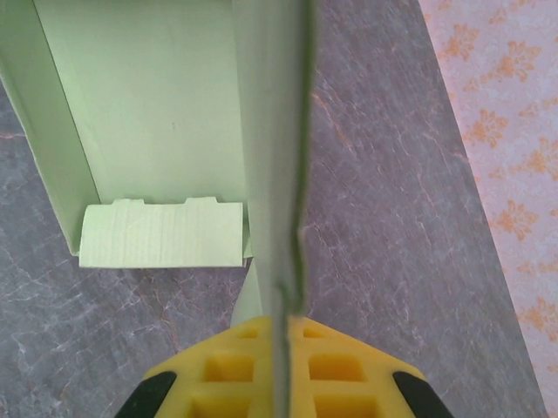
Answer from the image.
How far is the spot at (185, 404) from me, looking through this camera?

about 2.2 inches

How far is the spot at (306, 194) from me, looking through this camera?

about 14.3 inches

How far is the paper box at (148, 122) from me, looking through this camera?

about 7.9 inches

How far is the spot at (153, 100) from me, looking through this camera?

about 7.7 inches

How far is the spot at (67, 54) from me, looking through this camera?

about 7.0 inches

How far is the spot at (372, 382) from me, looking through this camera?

about 2.4 inches

